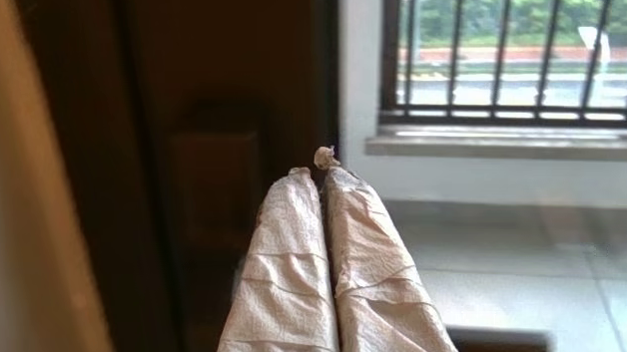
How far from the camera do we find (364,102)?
7.408 feet

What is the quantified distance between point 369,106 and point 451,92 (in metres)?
0.278

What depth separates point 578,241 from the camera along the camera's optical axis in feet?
6.913

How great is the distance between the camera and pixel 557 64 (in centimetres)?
218.4

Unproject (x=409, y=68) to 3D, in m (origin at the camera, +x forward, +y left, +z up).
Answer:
(2.264, -0.319, 0.360)

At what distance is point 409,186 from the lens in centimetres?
226.4

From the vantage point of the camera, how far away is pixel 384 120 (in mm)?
2288

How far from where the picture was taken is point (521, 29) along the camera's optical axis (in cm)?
216.2

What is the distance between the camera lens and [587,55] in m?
2.164

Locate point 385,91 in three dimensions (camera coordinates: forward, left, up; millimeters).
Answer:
(2292, -243, 287)

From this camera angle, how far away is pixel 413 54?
2.241m

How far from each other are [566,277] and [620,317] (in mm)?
198

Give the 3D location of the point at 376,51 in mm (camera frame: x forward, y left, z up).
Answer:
(2212, -204, 408)

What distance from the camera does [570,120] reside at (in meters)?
2.221
